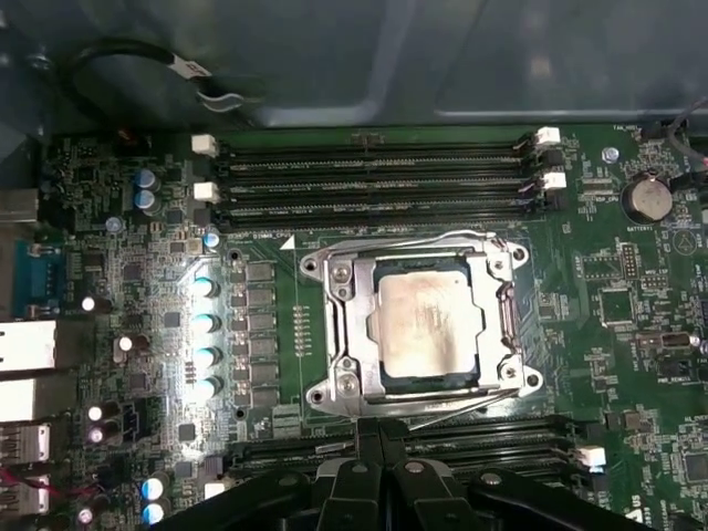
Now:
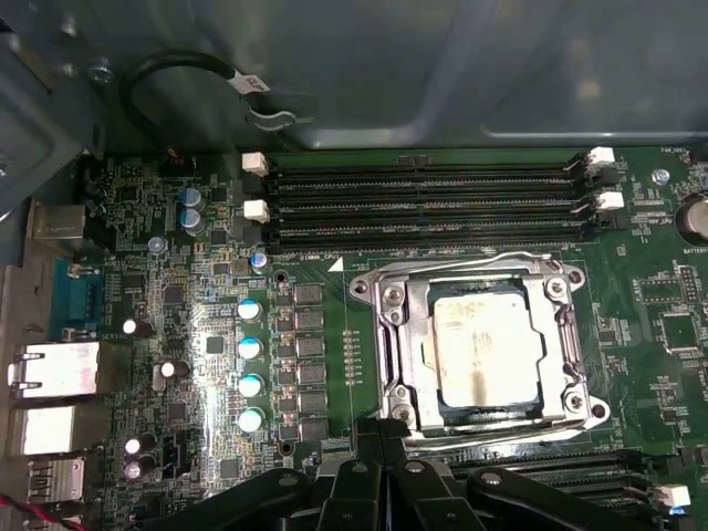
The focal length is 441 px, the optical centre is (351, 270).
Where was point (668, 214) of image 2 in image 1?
[615, 192]
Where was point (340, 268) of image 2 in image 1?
[291, 246]
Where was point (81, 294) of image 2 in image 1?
[41, 273]
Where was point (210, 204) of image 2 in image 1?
[165, 184]
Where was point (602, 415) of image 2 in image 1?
[535, 384]
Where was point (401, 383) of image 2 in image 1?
[346, 355]
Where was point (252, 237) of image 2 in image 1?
[202, 219]
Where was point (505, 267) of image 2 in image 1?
[450, 245]
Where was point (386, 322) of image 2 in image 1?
[334, 298]
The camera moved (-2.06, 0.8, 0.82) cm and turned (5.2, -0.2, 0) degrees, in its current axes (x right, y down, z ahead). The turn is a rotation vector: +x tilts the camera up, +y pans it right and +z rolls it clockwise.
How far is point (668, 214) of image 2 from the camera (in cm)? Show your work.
Same point in image 1: (615, 192)
Lens distortion: small
Corrected for the turn = (615, 192) rotated by (-5.2, 0.2, 0) degrees = (614, 233)
Disparity in x = 614 - 668 = -54 px
Pixels from centre = 614 - 351 = 263 px
Depth = (focal length * move right - pixels from centre * move ahead) / disparity = (441 * (-2.06) - 263 * 0.82) / (-54) = (-908.46 - 215.66) / (-54) = -1124.12 / (-54) = 20.8 cm
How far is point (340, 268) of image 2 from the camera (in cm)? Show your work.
Same point in image 1: (291, 246)
Lens distortion: small
Corrected for the turn = (291, 246) rotated by (-5.2, 0.2, 0) degrees = (293, 286)
Disparity in x = 293 - 340 = -47 px
Pixels from centre = 293 - 351 = -58 px
Depth = (focal length * move right - pixels from centre * move ahead) / disparity = (441 * (-2.06) - (-58) * 0.82) / (-47) = (-908.46 - (-47.56)) / (-47) = -860.9 / (-47) = 18.3 cm
